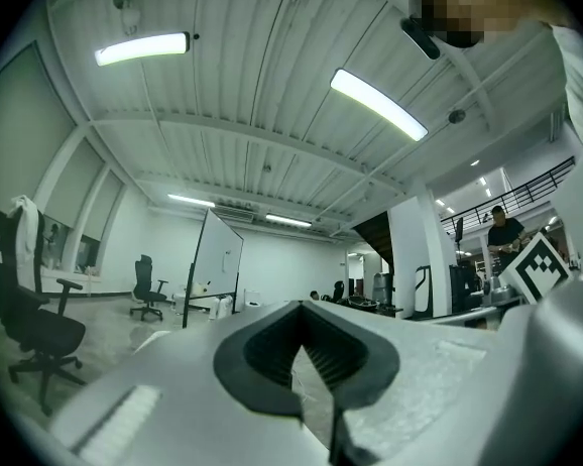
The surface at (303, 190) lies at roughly 3.0 meters from the camera.
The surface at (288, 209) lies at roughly 3.4 meters from the camera.
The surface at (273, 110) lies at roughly 1.4 meters from the camera.
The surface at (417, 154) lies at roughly 1.7 meters from the camera.
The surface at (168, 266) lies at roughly 3.3 meters from the camera.
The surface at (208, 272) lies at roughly 1.4 meters from the camera.
